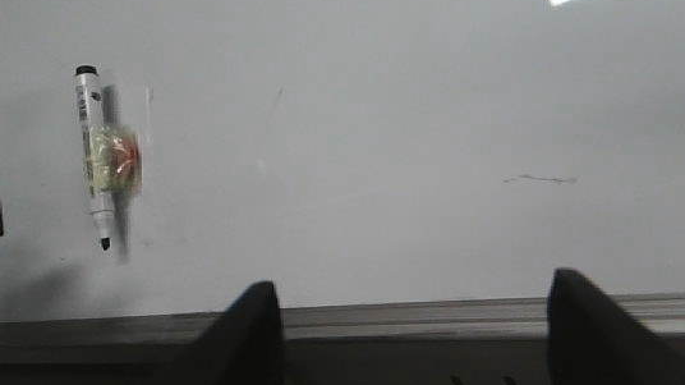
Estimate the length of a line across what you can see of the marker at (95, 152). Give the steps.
True size ≈ 13.1 cm
Opposite edges: (85, 65), (107, 249)
Size in pixels = sqrt((107 - 85)^2 + (249 - 65)^2) = 185 px
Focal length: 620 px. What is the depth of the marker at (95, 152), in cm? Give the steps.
Depth = focal length * true size / size in pixels = 620 * 13.1 / 185 = 43.9 cm
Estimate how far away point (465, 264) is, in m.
0.33
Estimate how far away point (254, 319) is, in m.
0.10
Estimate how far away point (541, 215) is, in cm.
31.2
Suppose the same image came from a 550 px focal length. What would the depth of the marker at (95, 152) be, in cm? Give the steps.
Depth = focal length * true size / size in pixels = 550 * 13.1 / 185 = 38.9 cm
